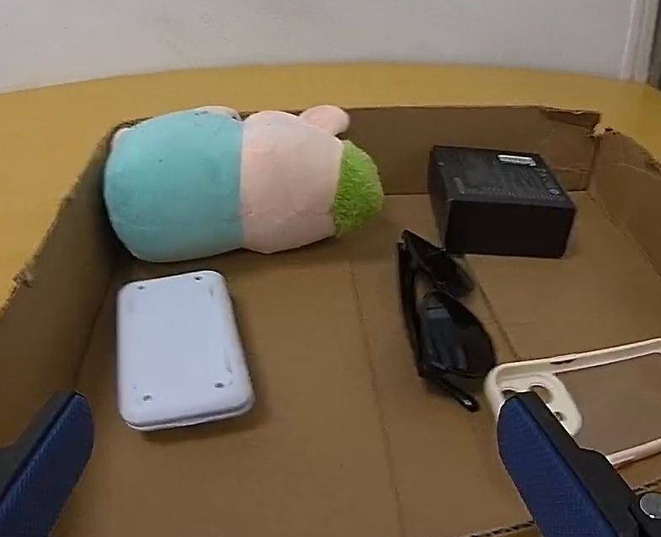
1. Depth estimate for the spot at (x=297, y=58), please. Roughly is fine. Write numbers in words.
Eighty-four centimetres.
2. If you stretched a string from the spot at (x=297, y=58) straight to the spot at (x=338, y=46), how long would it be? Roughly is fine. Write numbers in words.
Seven centimetres.
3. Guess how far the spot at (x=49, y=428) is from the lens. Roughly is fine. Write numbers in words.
Nine centimetres.
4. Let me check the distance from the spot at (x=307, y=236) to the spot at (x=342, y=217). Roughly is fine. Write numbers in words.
Three centimetres.
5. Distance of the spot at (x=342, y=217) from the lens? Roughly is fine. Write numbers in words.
Thirty-four centimetres.
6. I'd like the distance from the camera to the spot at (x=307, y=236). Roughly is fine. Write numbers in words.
Thirty-five centimetres.
